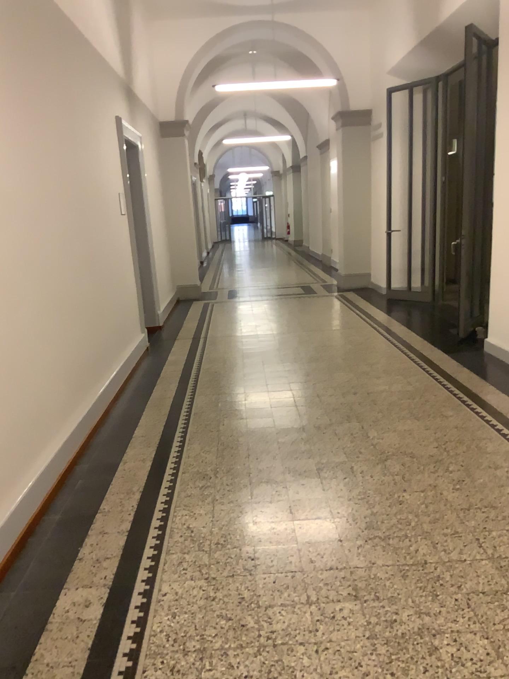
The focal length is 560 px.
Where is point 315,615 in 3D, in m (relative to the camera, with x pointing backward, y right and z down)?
(-2.11, 0.23, 1.07)

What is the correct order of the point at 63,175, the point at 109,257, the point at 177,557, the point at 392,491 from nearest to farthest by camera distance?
the point at 177,557, the point at 392,491, the point at 63,175, the point at 109,257

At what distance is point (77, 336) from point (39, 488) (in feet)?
4.10

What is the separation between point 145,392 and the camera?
4.84 meters

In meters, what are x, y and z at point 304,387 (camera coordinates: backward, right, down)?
(-4.73, 0.43, 0.47)

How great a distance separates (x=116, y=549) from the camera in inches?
102

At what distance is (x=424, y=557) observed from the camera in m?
2.41

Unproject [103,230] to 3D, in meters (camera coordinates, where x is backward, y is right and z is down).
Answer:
(-4.86, -1.30, -0.88)

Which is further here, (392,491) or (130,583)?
(392,491)

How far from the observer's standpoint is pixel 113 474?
3.33 metres

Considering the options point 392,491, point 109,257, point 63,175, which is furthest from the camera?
point 109,257

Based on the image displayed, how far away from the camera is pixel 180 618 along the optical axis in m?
2.13

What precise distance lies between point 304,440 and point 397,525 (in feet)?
3.63

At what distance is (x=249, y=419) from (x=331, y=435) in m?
0.66

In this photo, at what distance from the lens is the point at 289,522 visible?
274 centimetres

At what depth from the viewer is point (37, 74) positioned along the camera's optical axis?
11.3ft

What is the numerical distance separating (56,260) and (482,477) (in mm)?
2806

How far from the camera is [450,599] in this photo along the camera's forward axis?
2.15 metres

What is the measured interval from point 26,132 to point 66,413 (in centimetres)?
169

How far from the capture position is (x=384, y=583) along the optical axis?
2258 mm

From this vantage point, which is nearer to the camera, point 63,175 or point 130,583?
point 130,583

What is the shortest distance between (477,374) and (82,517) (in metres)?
3.42
